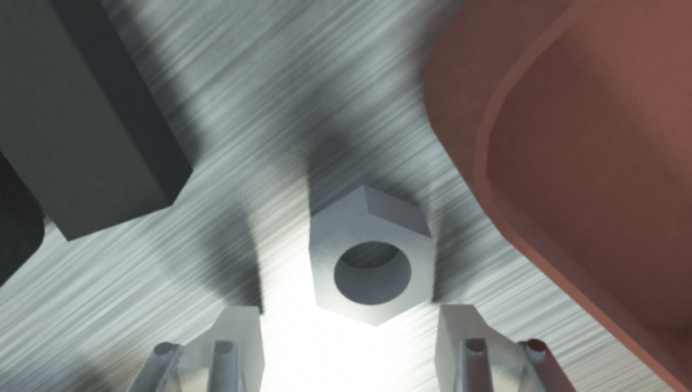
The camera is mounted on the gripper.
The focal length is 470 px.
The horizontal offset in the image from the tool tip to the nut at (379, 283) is 0.9 cm to the right.
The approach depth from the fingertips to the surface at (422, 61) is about 1.4 cm.
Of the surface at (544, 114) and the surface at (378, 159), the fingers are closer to the surface at (378, 159).
